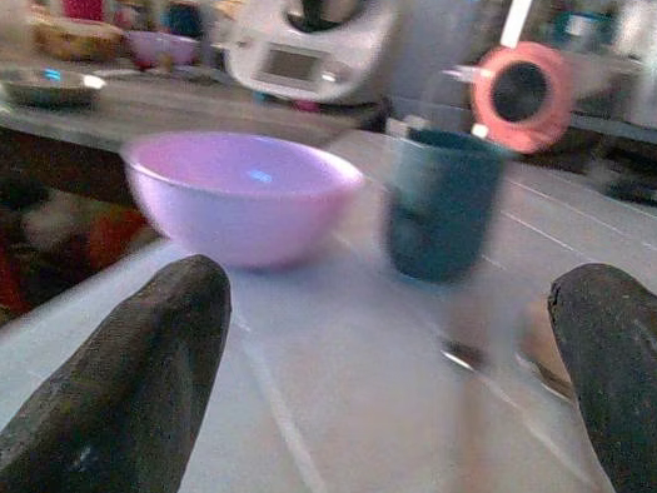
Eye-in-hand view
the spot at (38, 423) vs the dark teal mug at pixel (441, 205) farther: The dark teal mug at pixel (441, 205)
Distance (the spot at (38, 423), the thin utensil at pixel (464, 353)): 246 millimeters
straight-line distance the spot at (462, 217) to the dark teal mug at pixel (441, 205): 17 millimeters
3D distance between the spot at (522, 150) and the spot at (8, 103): 692 millimeters
